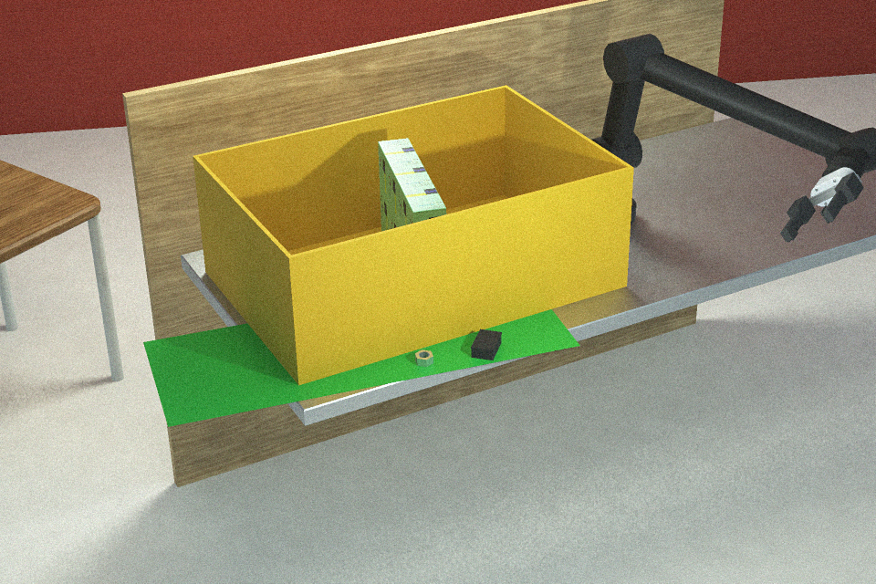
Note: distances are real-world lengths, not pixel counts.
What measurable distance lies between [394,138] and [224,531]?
89.5cm

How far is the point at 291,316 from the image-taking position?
7.022 ft

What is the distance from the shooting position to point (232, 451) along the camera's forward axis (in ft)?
10.003

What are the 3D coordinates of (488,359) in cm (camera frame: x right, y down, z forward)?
(7.8, 10.4, 224.6)

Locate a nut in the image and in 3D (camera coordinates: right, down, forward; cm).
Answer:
(423,358), at (-2.2, 10.2, 222.9)

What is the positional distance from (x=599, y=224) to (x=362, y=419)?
40.04 inches

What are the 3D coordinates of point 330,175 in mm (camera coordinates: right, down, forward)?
(-187, -203, 2527)

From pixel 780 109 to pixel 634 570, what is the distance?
93.8 centimetres

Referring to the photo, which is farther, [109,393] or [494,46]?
[109,393]

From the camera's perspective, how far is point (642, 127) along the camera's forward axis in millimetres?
3189

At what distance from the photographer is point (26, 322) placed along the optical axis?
3.603m

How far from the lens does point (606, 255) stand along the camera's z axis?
2381 millimetres

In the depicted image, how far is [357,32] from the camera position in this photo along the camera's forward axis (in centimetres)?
458.9

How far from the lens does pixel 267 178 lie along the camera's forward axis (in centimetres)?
246.8

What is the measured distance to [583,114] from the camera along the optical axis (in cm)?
309.3

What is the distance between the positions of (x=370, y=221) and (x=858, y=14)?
2782mm

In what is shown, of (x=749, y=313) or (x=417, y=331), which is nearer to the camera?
(x=417, y=331)

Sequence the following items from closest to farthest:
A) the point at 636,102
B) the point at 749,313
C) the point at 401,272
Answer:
the point at 401,272 → the point at 636,102 → the point at 749,313
